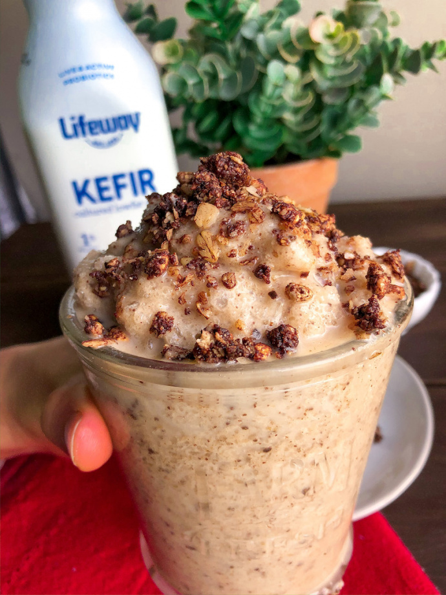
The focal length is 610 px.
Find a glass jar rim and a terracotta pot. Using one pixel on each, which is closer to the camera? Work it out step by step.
Glass jar rim: at (230, 369), depth ≈ 14.6 cm
Terracotta pot: at (302, 181), depth ≈ 37.1 cm
Comparison: 14.6 < 37.1
Answer: glass jar rim
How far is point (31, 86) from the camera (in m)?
0.302
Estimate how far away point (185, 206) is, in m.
0.170
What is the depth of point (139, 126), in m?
0.314
